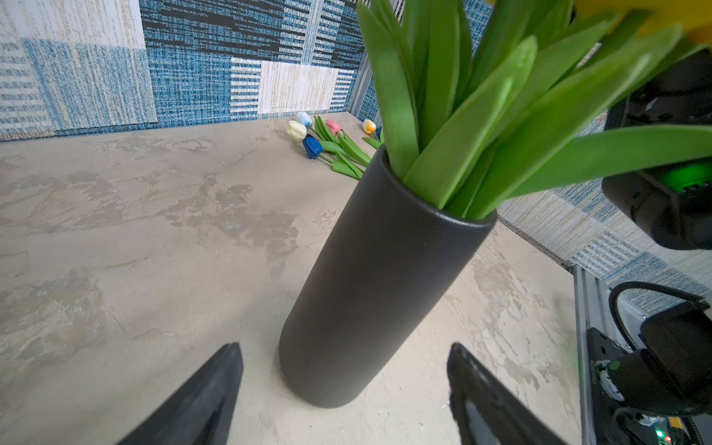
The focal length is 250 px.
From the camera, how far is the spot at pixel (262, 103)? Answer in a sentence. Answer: Along the camera's viewing axis, the spot at pixel (262, 103) is 23.6 inches out.
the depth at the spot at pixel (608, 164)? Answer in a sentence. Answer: Along the camera's viewing axis, the spot at pixel (608, 164) is 3.7 inches out.
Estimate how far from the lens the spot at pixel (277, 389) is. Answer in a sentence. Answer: The estimated depth of the spot at pixel (277, 389) from the camera is 9.0 inches.
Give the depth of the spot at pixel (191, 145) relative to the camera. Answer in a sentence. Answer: The camera depth at the spot at pixel (191, 145) is 16.8 inches.
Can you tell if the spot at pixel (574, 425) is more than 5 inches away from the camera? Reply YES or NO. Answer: YES
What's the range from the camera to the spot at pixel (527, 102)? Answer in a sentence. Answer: The camera's distance to the spot at pixel (527, 102) comes out to 3.2 inches.
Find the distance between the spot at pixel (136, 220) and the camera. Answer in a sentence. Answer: The camera is separated from the spot at pixel (136, 220) by 11.8 inches.
